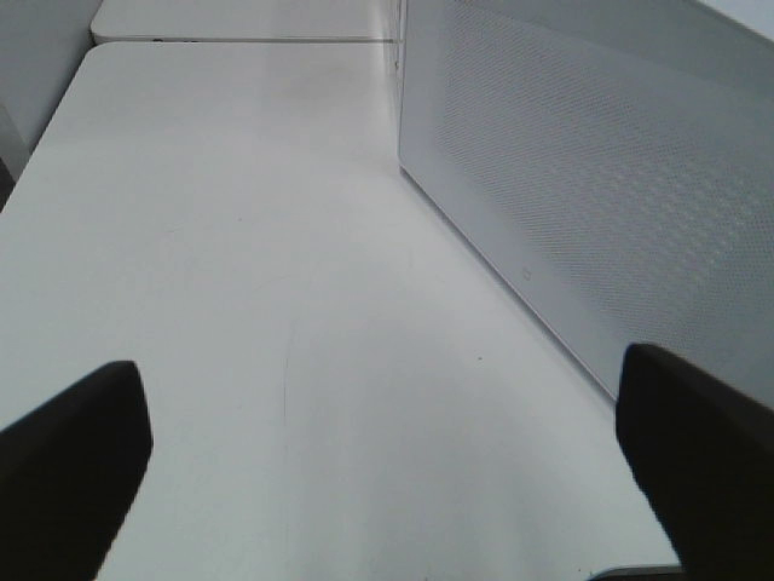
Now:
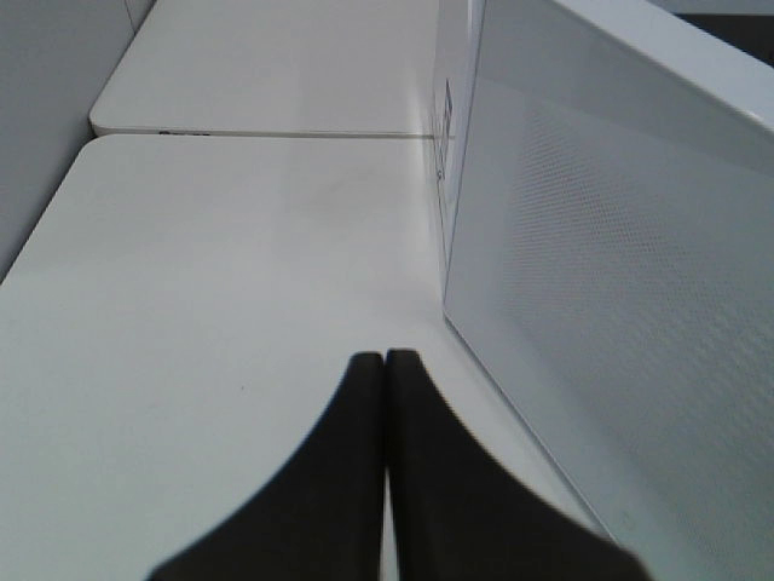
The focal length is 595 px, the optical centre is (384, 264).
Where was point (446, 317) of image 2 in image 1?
[401, 167]
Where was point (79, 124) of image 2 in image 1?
[81, 34]
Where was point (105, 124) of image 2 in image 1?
[105, 33]
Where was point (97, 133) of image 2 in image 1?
[97, 42]
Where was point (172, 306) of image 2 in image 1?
[177, 169]
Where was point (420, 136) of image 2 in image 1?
[381, 40]
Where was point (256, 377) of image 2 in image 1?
[250, 215]
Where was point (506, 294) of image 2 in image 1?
[441, 130]
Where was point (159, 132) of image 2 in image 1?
[153, 39]
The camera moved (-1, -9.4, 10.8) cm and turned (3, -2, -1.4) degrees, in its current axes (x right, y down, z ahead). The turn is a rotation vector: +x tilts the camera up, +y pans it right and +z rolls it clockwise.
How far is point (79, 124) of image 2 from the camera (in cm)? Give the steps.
In image 1: (81, 34)
Lens distortion: small
Corrected for the turn = (81, 34) rotated by (-3, 2, 1.4) degrees = (117, 66)
Shift in y = 66 − 124 = -58 px
Pixels from centre = 66 − 264 = -198 px
Depth = (focal length × move down − pixels from centre × move ahead) ÷ shift = (595 × (-9.4) − (-198) × 10.8) ÷ (-58) = (-5593 − (-2138.4)) ÷ (-58) = -3454.6 ÷ (-58) = 59.6 cm
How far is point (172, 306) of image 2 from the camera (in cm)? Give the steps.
In image 1: (177, 169)
Lens distortion: small
Corrected for the turn = (177, 169) rotated by (-3, 2, 1.4) degrees = (203, 197)
Shift in y = 197 − 306 = -109 px
Pixels from centre = 197 − 264 = -67 px
Depth = (focal length × move down − pixels from centre × move ahead) ÷ shift = (595 × (-9.4) − (-67) × 10.8) ÷ (-109) = (-5593 − (-723.6)) ÷ (-109) = -4869.4 ÷ (-109) = 44.7 cm
